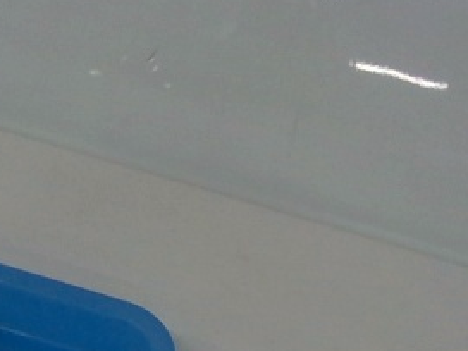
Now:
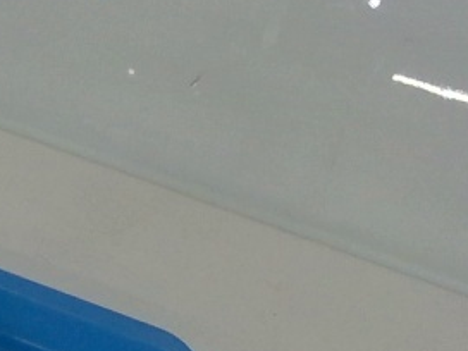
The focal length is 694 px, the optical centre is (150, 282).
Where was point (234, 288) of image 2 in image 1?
[202, 261]
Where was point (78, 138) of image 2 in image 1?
[36, 122]
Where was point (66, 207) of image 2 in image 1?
[26, 190]
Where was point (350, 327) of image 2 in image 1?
[320, 293]
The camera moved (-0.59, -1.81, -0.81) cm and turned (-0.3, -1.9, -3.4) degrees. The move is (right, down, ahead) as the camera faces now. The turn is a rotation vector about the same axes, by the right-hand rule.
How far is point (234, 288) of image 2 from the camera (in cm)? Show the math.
Same point in image 1: (202, 261)
Lens distortion: small
Without the rotation = (202, 261) rotated by (0.3, 1.9, 3.4) degrees = (226, 261)
Disparity in y = 261 − 288 = -27 px
Pixels from centre = 261 − 282 = -21 px
Depth = (focal length × move down − pixels from centre × move ahead) / disparity = (694 × (-1.81) − (-21) × (-0.81)) / (-27) = (-1256.14 − 17.01) / (-27) = -1273.15 / (-27) = 47.2 cm
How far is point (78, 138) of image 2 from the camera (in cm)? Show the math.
Same point in image 1: (36, 122)
Lens distortion: small
Without the rotation = (36, 122) rotated by (0.3, 1.9, 3.4) degrees = (69, 113)
Disparity in y = 113 − 138 = -25 px
Pixels from centre = 113 − 282 = -169 px
Depth = (focal length × move down − pixels from centre × move ahead) / disparity = (694 × (-1.81) − (-169) × (-0.81)) / (-25) = (-1256.14 − 136.89) / (-25) = -1393.03 / (-25) = 55.7 cm
